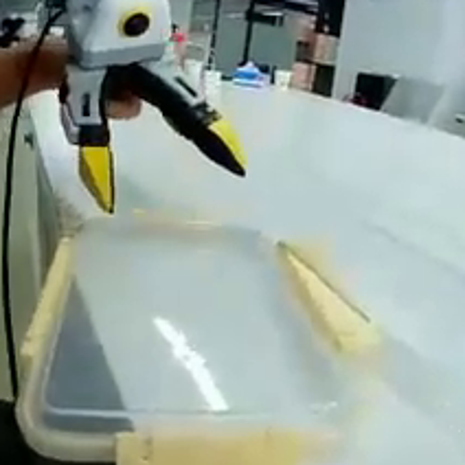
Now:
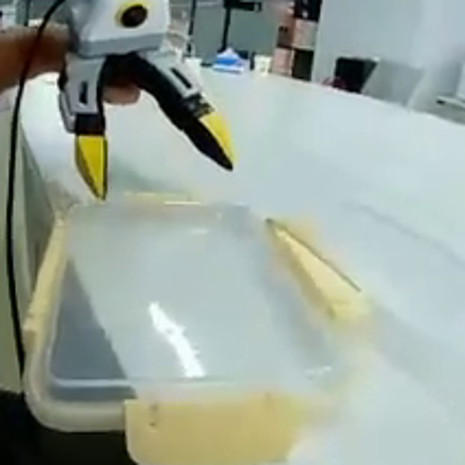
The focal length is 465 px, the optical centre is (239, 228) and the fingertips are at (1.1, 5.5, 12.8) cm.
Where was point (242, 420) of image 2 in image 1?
[239, 456]
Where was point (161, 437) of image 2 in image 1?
out of view
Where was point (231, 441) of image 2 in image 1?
out of view
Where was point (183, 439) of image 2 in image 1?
out of view
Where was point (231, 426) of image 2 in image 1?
[227, 462]
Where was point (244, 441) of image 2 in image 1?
out of view
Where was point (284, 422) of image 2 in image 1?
[284, 458]
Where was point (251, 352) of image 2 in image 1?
[256, 381]
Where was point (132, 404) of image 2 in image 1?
[126, 437]
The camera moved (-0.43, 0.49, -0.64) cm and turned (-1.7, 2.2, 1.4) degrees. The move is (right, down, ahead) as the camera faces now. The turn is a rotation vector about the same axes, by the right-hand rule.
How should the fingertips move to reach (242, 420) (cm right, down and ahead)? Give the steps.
In image 1: (239, 456)
Lens distortion: too large to triangulate
Depth by eye ≈ 15.2 cm
Right of the camera ≈ 0.1 cm
Down from the camera ≈ 6.7 cm
From the fingertips = (right, down, depth) - fingertips = (0.1, 6.7, 15.2) - (1.1, 5.5, 12.8) = (-1.0, 1.2, 2.4) cm
Between the fingers? no
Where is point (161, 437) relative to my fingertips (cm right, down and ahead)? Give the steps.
In image 1: out of view, so can't triangulate
Depth by eye ≈ 14.0 cm
Right of the camera ≈ -2.6 cm
Down from the camera ≈ 6.9 cm
From the fingertips = (right, down, depth) - fingertips = (-2.6, 6.9, 14.0) - (1.1, 5.5, 12.8) = (-3.7, 1.4, 1.2) cm
Between the fingers? maybe
